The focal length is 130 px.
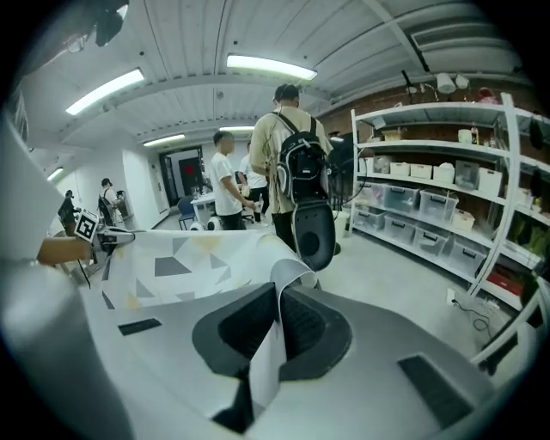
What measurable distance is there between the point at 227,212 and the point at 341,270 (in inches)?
55.59

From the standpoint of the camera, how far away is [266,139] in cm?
73.3

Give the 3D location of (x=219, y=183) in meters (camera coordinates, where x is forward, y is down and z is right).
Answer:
(1.180, -0.365, -0.546)

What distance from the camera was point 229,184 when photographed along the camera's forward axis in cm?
114.5

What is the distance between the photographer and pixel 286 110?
70.4cm

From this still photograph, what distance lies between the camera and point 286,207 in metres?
0.852

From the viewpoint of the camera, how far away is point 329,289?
109.9 centimetres

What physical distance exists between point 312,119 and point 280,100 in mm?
264

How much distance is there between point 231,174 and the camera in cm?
118.6

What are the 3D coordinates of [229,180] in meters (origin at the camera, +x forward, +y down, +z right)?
(1.135, -0.371, -0.432)

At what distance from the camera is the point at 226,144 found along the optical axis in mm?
1195

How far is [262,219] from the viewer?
2633mm

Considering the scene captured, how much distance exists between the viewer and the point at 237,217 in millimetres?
1447

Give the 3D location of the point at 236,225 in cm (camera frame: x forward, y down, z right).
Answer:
(147.1, 5.4, -45.2)
